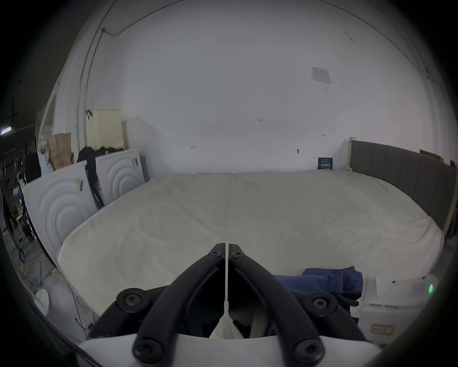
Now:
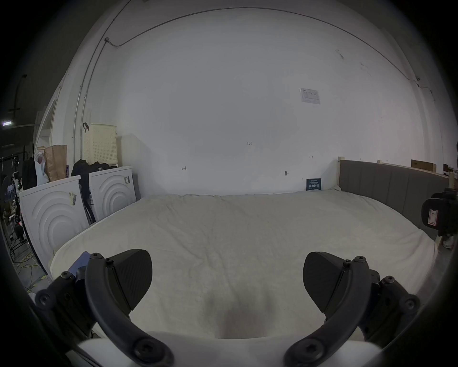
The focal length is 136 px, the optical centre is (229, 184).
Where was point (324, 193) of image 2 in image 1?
[336, 173]
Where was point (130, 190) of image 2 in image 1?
[138, 172]
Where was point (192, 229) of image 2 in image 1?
[208, 204]
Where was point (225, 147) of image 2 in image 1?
[235, 124]
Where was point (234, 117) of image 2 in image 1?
[244, 94]
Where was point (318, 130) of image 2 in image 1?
[329, 109]
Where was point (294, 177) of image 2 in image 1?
[305, 155]
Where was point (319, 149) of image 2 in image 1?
[330, 128]
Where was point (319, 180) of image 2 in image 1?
[331, 159]
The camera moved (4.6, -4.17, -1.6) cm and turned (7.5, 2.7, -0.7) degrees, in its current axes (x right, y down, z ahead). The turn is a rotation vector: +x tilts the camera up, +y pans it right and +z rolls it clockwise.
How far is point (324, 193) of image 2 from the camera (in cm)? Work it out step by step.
In image 1: (336, 173)
Lens distortion: too large to triangulate
Depth ≈ 100.7 cm
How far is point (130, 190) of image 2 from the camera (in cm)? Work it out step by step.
In image 1: (138, 172)
Lens distortion: too large to triangulate
Depth ≈ 118.4 cm
